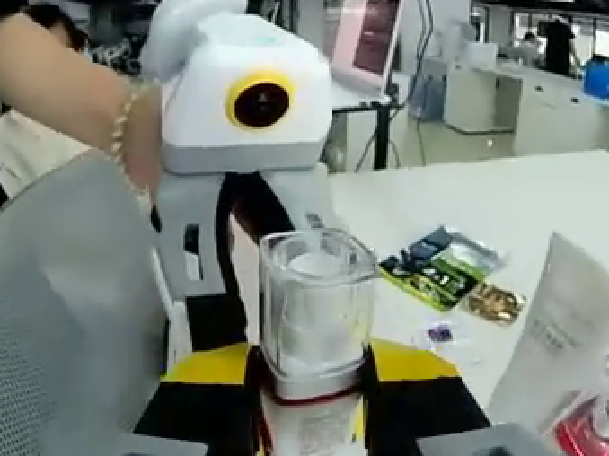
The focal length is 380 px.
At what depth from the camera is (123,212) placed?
0.405 meters

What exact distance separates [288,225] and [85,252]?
0.259 meters

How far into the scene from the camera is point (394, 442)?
0.066m

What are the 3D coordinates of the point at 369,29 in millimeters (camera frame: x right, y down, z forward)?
(146, -443, 762)

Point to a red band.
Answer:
[315, 397]

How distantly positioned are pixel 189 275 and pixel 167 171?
0.169ft

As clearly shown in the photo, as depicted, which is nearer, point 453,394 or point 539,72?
point 453,394

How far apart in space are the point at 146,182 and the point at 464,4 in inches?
181.31

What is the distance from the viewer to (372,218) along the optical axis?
571 millimetres

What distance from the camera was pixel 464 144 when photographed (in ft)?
10.774

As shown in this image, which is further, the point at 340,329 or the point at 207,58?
the point at 207,58

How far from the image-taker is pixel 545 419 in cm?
14.7

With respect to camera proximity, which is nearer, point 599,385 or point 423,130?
point 599,385

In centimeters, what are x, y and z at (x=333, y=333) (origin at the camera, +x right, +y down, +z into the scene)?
(0.7, 2.7, 9.5)

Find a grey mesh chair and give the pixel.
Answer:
(13, 376)

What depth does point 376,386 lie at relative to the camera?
0.090 metres

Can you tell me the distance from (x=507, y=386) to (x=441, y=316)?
19.7 cm

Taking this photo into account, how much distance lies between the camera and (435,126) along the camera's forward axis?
12.441 ft

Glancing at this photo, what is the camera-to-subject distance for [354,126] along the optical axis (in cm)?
232.5

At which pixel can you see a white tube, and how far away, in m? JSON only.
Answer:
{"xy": [561, 331], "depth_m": 0.145}
